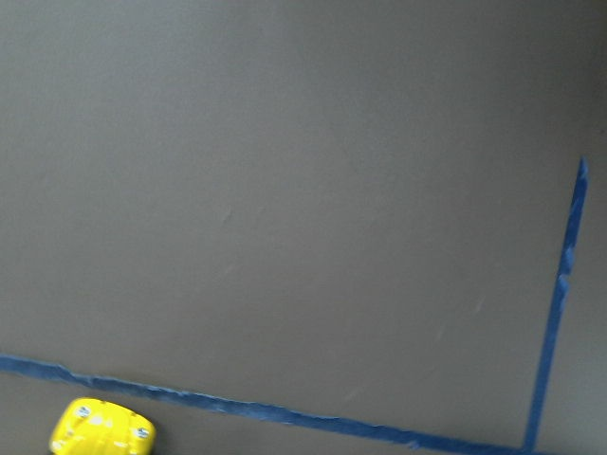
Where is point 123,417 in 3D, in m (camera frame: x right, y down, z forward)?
(-0.098, 0.102, 0.239)

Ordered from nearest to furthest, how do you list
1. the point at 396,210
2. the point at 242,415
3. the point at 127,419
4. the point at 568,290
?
the point at 127,419
the point at 242,415
the point at 396,210
the point at 568,290

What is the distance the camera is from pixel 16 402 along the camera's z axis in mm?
239

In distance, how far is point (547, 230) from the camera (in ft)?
1.005

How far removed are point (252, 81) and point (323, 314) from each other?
14.9 cm

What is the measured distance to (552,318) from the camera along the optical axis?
30.6 cm

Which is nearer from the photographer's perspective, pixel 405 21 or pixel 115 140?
pixel 115 140

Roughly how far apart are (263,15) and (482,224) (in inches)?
7.67

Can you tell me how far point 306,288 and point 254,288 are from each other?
32mm

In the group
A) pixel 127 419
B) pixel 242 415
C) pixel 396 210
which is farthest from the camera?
pixel 396 210

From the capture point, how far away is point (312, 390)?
271 mm

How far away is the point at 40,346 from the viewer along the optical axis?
0.242 metres

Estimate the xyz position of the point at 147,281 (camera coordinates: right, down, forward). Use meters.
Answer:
(-0.090, 0.029, 0.254)

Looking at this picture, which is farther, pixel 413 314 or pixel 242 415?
pixel 413 314

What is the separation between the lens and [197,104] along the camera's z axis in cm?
26.1

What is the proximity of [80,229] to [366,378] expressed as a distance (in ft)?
0.632

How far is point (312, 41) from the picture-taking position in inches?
10.87

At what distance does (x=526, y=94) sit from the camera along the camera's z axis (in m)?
0.306

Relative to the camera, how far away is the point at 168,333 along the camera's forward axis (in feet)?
0.838

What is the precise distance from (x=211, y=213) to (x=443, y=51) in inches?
7.34

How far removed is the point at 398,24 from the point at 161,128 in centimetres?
16.6

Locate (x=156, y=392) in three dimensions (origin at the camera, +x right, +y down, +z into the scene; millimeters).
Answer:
(-84, 94, 253)

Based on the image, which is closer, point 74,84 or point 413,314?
point 74,84
